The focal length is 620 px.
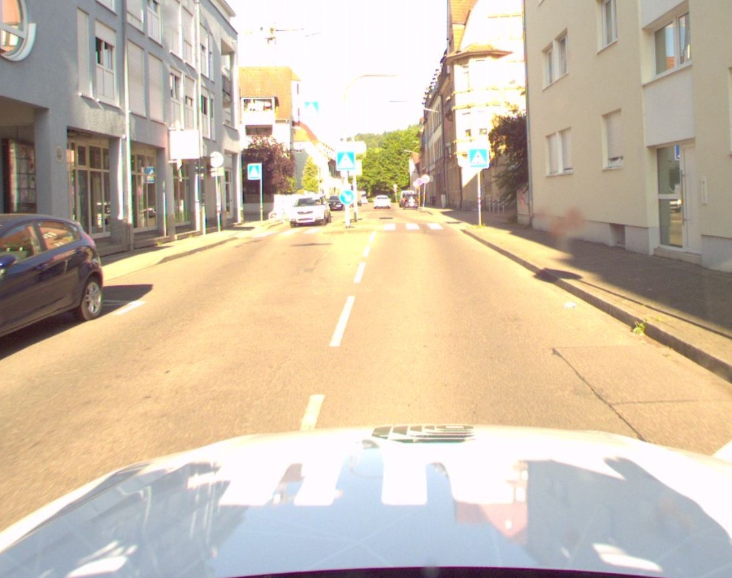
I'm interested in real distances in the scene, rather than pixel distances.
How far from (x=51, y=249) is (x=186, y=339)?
235cm

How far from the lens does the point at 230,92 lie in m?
33.7

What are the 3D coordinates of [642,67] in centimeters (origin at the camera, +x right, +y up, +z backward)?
(560, 439, -1166)

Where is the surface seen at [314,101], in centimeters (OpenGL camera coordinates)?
(-250, 917, -3009)

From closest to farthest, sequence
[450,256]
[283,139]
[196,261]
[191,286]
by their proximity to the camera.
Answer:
[191,286] → [450,256] → [196,261] → [283,139]

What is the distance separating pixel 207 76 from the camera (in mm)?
28160

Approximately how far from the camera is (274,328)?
7.14 meters

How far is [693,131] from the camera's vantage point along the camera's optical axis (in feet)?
32.4

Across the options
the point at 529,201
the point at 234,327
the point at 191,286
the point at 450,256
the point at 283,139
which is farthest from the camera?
the point at 283,139

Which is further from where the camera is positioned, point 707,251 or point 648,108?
point 648,108

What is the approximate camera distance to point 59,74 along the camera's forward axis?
49.3 feet

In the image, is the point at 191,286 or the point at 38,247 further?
the point at 191,286

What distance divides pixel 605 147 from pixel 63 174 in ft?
43.0

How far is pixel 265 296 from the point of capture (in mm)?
9392

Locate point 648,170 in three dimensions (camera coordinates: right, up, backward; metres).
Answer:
(5.74, 2.32, -11.97)

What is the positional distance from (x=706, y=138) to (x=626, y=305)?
414 cm

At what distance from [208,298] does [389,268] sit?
4.11 metres

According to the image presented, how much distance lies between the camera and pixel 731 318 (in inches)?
247

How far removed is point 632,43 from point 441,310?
7962mm

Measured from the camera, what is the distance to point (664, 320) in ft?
21.0

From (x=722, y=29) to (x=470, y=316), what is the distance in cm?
596

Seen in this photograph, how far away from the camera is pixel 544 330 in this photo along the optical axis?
6.81 meters

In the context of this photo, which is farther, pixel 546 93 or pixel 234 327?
pixel 546 93
